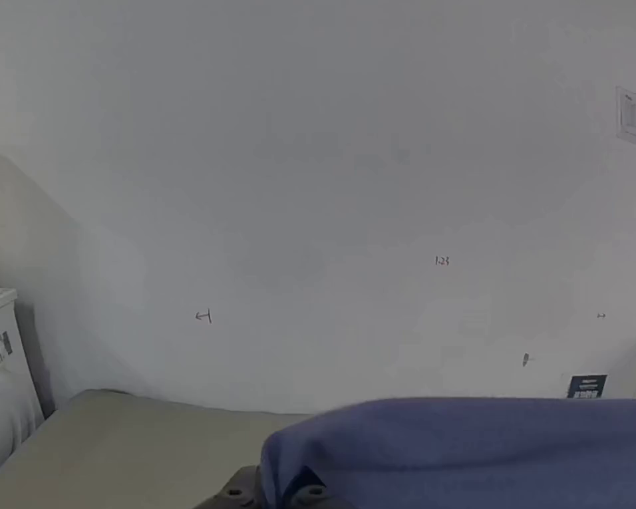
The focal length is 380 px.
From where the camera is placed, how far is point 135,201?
945 millimetres

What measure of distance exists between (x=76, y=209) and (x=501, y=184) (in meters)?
1.184

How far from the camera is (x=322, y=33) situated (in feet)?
2.823

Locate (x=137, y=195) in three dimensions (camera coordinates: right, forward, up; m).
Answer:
(-0.482, 0.942, 0.170)

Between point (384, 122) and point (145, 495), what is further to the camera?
point (384, 122)

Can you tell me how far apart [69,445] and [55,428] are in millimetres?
95

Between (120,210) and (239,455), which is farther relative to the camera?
(120,210)

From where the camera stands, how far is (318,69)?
34.69 inches

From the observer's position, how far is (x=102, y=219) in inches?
37.55

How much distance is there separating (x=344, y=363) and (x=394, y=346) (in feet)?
0.489

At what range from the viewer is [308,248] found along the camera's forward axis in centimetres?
97.4

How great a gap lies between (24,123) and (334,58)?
0.925 m

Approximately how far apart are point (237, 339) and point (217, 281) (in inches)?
6.92

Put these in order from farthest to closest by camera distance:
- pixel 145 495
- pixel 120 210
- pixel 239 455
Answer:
pixel 120 210, pixel 239 455, pixel 145 495

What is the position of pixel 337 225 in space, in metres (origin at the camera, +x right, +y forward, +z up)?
(0.050, 0.962, 0.075)

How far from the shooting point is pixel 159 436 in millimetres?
838

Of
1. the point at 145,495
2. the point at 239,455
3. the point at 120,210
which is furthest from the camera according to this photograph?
the point at 120,210

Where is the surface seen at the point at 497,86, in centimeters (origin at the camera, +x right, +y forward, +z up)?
(47.7, 88.4, 45.0)

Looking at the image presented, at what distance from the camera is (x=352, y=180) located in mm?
938

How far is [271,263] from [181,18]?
2.331ft

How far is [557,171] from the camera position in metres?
0.926

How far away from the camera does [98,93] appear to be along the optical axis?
0.879 m
